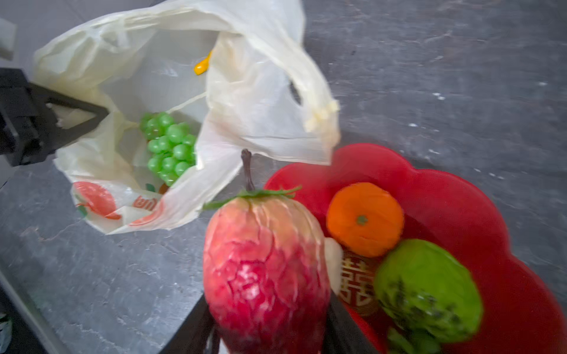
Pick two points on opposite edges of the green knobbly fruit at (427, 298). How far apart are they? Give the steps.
Actual size ~ 6.3 cm
Opposite edges: (408, 328), (454, 258)
Size in the image = sqrt((454 - 408)**2 + (328 - 258)**2) = 84 px
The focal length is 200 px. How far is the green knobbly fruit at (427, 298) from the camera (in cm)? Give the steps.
Depth = focal length * actual size / size in the image = 200 * 6.3 / 84 = 15.0 cm
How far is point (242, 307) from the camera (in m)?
0.065
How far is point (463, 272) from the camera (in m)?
0.151
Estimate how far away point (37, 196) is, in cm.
35.8
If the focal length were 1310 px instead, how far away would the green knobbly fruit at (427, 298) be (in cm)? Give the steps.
Depth = focal length * actual size / size in the image = 1310 * 6.3 / 84 = 98.2 cm
